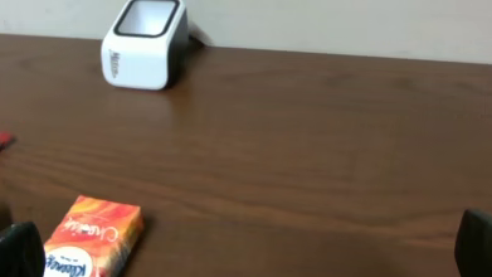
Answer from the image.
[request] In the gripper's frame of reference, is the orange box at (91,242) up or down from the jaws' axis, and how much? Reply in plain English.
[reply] In the tool frame, the vertical correction needed to align with the orange box at (91,242) is 0.127 meters down.
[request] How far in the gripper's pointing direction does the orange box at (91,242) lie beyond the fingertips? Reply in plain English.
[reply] Projected onto the approach axis, the distance from the fingertips to the orange box at (91,242) comes to 0.137 meters.
